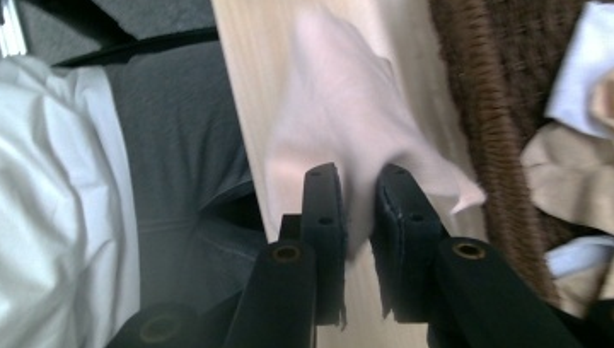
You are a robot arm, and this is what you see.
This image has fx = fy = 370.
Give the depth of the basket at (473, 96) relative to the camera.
0.185 meters.
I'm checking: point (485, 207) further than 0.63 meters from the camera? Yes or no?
No.
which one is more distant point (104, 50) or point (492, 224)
Point (104, 50).
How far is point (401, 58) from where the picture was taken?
0.278 meters.
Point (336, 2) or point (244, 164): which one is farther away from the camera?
Point (244, 164).
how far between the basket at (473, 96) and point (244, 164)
0.295 meters.
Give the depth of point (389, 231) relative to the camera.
0.084 meters.
